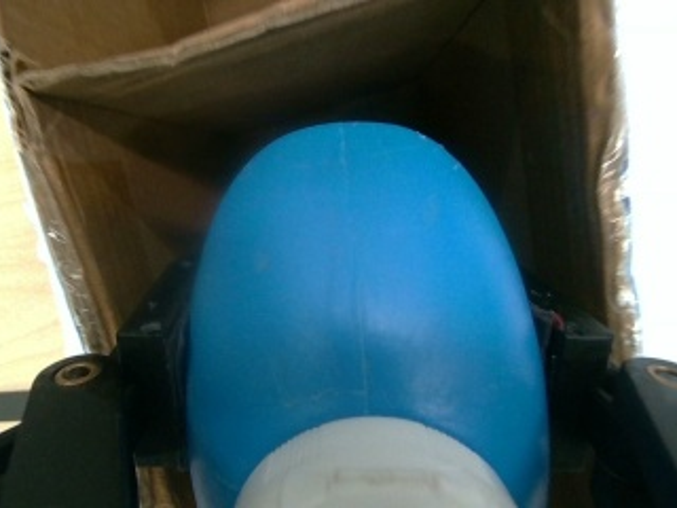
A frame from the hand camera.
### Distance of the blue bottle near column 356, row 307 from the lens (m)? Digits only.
0.067

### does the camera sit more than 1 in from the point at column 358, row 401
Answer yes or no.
Yes

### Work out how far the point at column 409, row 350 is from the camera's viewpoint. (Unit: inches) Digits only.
2.6

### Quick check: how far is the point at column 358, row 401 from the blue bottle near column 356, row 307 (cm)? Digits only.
1.3

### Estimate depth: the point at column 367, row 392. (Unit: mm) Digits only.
64

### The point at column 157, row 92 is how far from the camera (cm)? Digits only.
9.6

